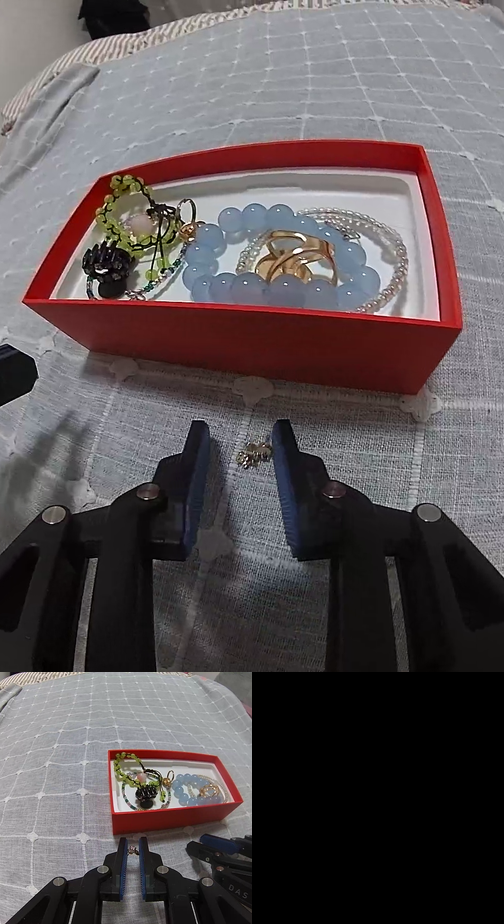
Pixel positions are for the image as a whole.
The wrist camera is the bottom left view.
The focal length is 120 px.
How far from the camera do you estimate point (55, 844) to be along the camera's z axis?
6.14 inches

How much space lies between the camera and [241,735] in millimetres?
403

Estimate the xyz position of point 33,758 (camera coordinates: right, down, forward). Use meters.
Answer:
(-0.203, -0.088, 0.254)

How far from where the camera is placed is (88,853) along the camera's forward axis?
155mm

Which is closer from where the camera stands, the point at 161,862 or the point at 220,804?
the point at 161,862

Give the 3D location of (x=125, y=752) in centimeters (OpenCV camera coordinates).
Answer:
(-0.2, -5.9, 17.8)

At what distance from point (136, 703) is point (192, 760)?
0.425 metres

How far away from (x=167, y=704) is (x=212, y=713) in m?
0.218

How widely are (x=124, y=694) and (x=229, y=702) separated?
498 mm

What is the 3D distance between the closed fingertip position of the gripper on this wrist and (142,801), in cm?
4.5

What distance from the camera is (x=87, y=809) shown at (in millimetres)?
190

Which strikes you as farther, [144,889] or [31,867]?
[31,867]

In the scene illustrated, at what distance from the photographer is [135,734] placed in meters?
0.317

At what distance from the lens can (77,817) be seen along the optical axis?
0.596 ft

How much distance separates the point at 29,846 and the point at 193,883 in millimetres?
189

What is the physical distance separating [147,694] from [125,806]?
1.946ft

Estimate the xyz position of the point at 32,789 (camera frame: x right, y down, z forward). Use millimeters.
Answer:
(-161, -16, 204)

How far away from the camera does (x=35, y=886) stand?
0.393 feet

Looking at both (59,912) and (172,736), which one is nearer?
(59,912)

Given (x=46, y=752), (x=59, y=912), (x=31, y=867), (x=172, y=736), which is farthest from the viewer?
(x=172, y=736)

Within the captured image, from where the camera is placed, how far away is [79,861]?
0.484 feet

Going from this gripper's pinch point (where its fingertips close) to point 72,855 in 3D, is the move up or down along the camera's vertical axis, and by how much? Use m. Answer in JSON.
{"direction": "down", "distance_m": 0.029}

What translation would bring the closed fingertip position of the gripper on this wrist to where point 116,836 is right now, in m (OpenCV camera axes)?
(-0.020, 0.010, 0.043)

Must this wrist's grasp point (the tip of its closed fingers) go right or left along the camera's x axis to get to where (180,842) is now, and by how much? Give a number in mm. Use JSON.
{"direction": "right", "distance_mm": 64}

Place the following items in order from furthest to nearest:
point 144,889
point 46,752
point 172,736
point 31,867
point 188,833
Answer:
1. point 172,736
2. point 46,752
3. point 188,833
4. point 31,867
5. point 144,889

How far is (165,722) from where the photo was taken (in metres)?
0.398

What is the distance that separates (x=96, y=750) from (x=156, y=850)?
0.216 m
